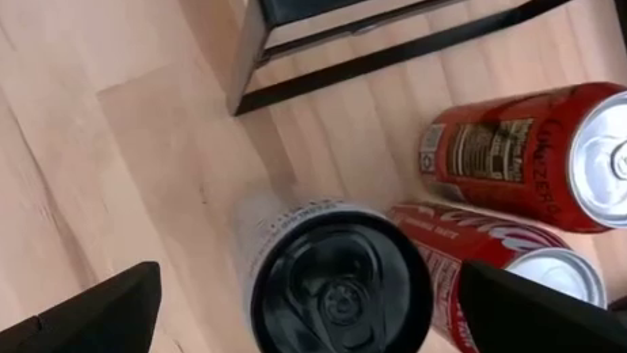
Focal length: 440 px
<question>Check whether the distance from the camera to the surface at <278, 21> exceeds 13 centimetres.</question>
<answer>No</answer>
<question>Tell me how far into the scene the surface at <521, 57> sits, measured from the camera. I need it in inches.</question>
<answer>12.3</answer>
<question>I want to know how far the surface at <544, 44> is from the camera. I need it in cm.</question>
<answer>31.6</answer>
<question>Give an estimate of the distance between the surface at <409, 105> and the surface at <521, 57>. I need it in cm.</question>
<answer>8.6</answer>
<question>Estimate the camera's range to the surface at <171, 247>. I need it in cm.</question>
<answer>26.4</answer>
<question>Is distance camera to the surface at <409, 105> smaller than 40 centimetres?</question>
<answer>Yes</answer>
